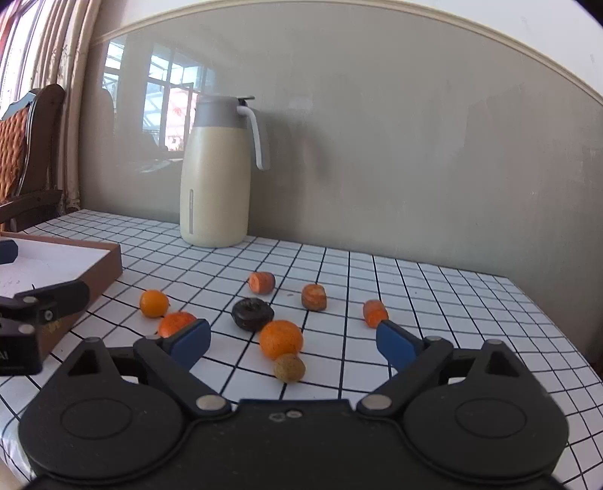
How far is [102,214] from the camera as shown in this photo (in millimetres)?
632

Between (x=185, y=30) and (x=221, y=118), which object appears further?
(x=185, y=30)

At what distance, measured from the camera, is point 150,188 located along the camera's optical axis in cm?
63.9

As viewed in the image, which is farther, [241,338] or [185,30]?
[185,30]

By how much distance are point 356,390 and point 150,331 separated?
21.2 centimetres

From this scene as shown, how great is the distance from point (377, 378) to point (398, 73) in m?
0.543

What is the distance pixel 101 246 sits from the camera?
34.1cm

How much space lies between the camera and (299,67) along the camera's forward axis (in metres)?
0.486

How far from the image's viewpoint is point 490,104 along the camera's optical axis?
424 mm

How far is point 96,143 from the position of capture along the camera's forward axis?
2.070ft

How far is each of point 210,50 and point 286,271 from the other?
534 millimetres

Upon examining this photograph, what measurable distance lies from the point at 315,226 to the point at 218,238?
0.205m

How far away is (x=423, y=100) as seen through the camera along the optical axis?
45.9 centimetres

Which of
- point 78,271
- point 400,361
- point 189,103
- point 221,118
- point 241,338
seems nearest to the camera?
point 400,361

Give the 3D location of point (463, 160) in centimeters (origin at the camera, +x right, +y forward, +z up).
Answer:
(34.6, 48.0, 19.7)

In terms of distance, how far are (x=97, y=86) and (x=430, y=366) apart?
97.4 centimetres

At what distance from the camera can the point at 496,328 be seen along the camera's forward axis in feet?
1.052

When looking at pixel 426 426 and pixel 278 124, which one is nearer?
pixel 426 426

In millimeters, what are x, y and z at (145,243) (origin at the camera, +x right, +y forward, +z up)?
(-285, 483, 25)

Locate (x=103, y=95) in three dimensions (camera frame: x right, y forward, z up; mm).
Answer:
(-557, 578, 470)

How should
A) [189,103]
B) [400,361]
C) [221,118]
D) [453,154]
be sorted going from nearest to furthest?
[400,361]
[221,118]
[453,154]
[189,103]

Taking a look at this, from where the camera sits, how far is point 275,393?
21.2 cm

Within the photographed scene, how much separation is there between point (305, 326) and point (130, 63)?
798 mm
